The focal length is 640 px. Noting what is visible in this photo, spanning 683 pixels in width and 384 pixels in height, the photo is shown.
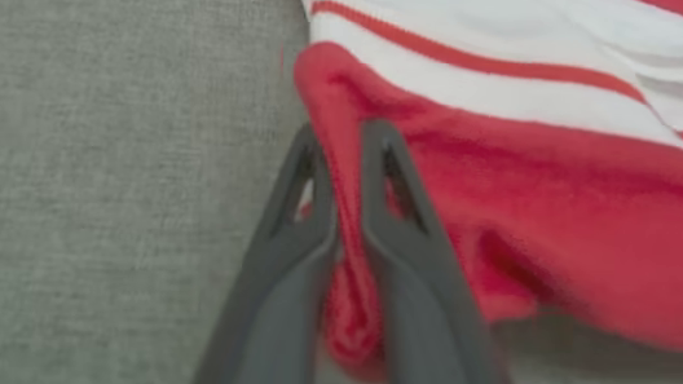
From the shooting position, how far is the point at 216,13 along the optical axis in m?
0.179

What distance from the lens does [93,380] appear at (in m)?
0.126

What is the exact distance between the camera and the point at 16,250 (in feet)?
0.448

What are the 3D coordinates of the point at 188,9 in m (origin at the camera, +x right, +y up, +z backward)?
(-0.044, 0.053, -0.179)

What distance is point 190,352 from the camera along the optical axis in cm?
13.1

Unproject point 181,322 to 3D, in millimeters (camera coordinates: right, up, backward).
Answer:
(-32, -26, -133)

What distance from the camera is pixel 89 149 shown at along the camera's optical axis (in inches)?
5.94

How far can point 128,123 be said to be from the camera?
0.510 feet

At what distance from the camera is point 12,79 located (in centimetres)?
15.8

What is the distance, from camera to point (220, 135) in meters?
0.157

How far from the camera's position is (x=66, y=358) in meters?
0.127

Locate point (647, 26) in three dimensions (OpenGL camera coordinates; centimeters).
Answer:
(8.7, 4.6, -17.1)
